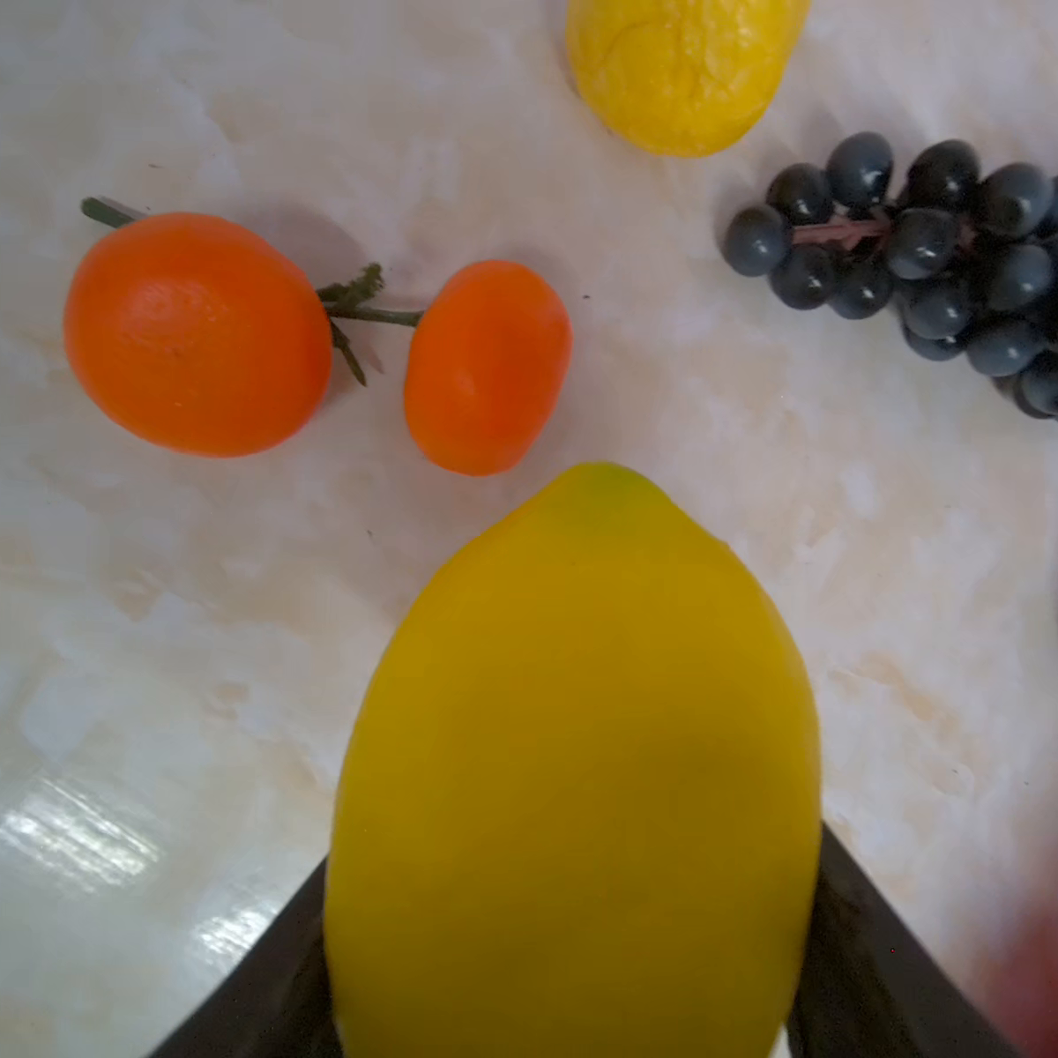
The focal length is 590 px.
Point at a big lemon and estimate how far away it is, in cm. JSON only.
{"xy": [674, 63], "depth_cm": 13.1}
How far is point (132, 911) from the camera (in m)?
0.125
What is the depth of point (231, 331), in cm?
10.2
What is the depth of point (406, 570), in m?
0.144
